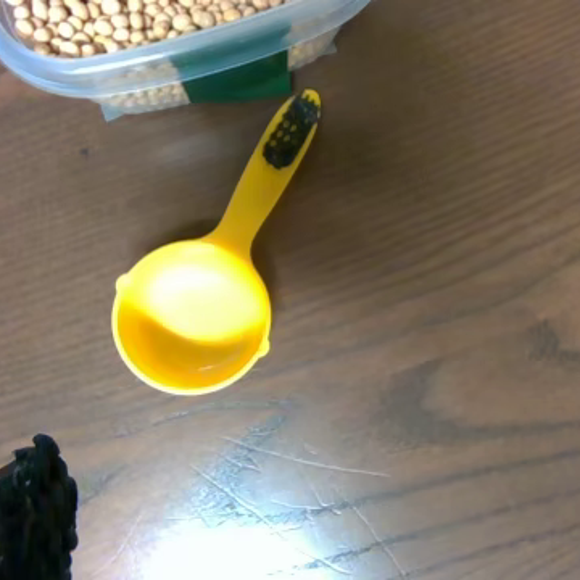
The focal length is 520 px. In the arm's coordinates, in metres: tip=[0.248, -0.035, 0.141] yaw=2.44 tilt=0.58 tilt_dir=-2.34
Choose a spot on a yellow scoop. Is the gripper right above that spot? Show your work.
Yellow scoop: pixel (190, 303)
Going straight down, the gripper lands at: (298, 409)
Error right in the image ≈ -0.047 m
Error up in the image ≈ 0.047 m
Image right, in the arm's axes = (cos(yaw), sin(yaw)) = (cos(2.44), sin(2.44)) = (-0.764, 0.645)
Image up, in the arm's axes = (-sin(yaw), cos(yaw)) = (-0.645, -0.764)
Move = error right * image right + error up * image up = -0.047 * (-0.764, 0.645) + 0.047 * (-0.645, -0.764) = (0.006, -0.066) m
Target = tip + move = (0.248, -0.035) + (0.006, -0.066) = (0.254, -0.101) m
Length of the move = sqrt(0.006^2 + (-0.066)^2) = 0.066 m
Lined up (within 0.02 m)? 0.066 >= 0.02, so no
